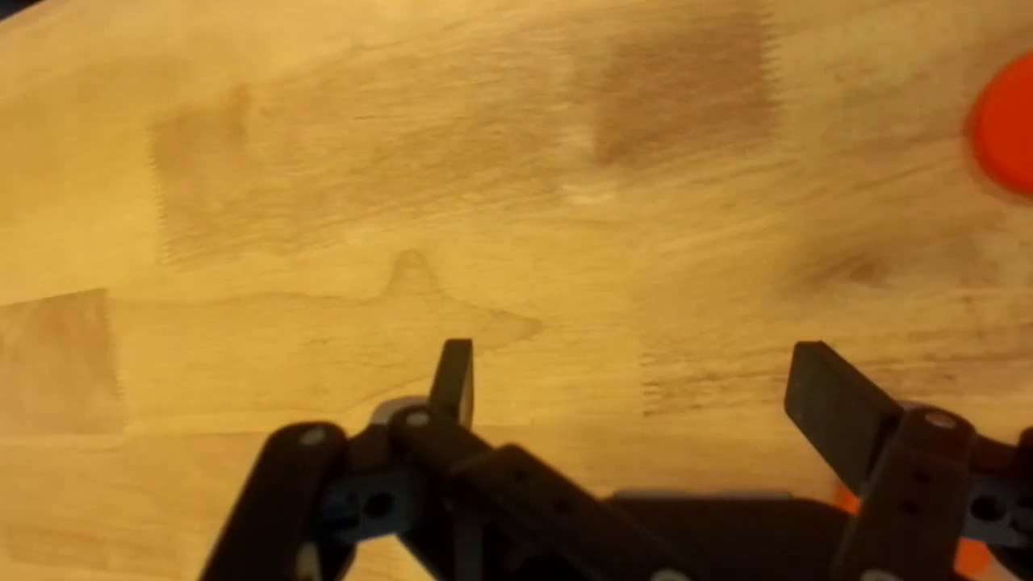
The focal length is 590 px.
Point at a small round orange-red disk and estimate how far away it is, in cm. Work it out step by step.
Location: (1002, 118)
Edge pixels: (1002, 71), (1002, 184)
Apparent span = 184 − 71 = 113 px
Real span ≈ 2.8 cm
Depth = focal length × real span / apparent span = 590 × 2.8 / 113 = 14.6 cm
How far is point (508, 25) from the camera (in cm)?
20.7
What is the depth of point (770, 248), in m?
0.181
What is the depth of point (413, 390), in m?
0.236
